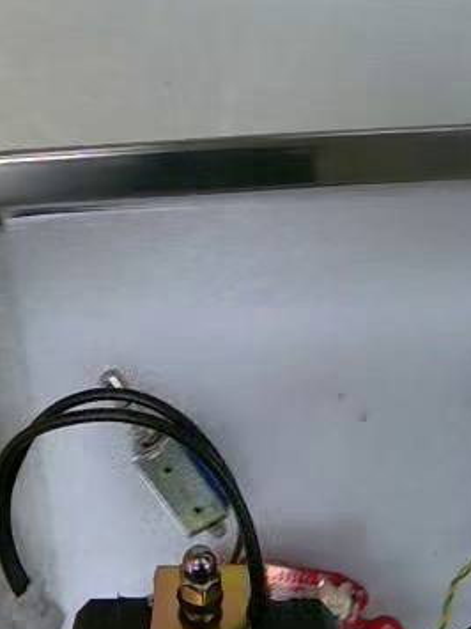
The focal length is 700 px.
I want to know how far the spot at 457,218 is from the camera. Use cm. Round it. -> 19 cm
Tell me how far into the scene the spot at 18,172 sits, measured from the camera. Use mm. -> 148 mm
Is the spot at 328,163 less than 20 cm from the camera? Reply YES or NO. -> YES
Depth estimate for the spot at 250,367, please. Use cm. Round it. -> 20 cm
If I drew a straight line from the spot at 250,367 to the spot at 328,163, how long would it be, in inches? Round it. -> 3 in
